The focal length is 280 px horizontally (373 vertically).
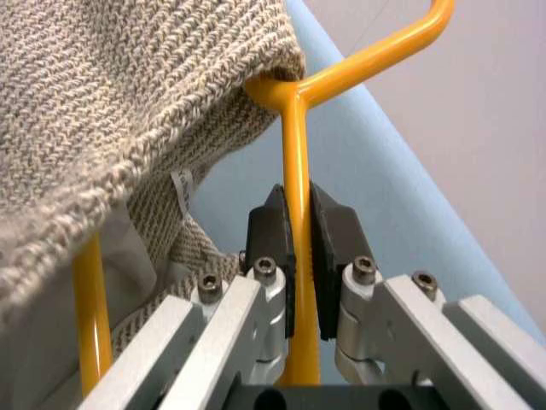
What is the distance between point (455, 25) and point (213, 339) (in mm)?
625

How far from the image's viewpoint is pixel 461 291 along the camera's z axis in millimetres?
399

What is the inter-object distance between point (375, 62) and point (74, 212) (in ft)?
0.418

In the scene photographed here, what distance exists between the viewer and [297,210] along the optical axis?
11.8 centimetres

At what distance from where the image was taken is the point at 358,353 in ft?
0.288

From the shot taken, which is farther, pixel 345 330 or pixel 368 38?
pixel 368 38

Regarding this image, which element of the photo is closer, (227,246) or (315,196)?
(315,196)

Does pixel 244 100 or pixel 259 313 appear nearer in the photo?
pixel 259 313

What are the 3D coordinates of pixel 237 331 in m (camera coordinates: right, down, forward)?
(-0.008, 0.022, 0.065)

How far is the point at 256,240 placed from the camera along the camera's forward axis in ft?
0.324

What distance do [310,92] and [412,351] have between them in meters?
0.089

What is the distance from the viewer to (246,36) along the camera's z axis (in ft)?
0.407

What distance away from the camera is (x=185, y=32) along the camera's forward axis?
126 mm

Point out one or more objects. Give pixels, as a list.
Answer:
- knit garment (101, 102)
- orange hanger (295, 170)

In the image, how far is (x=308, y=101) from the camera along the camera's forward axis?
0.412 feet

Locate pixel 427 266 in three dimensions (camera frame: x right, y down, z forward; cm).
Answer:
(23.7, 6.7, 41.4)

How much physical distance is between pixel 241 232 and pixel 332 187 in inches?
7.55

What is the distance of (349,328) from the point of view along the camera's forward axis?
0.088 m
